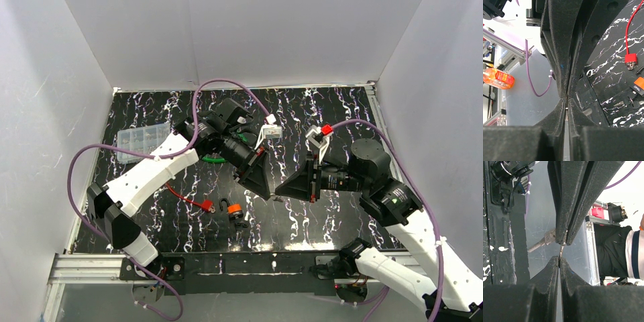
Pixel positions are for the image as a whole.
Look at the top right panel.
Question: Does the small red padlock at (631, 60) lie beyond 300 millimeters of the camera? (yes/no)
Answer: Yes

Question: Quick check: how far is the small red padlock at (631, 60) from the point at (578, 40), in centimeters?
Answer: Approx. 36.3 centimeters

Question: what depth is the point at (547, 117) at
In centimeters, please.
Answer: Approx. 9.3 centimeters

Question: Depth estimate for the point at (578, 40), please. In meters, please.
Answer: Approx. 0.129 meters

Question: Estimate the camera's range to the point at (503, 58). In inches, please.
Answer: Approx. 40.8 inches

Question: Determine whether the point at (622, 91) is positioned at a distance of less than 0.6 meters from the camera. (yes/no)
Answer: Yes

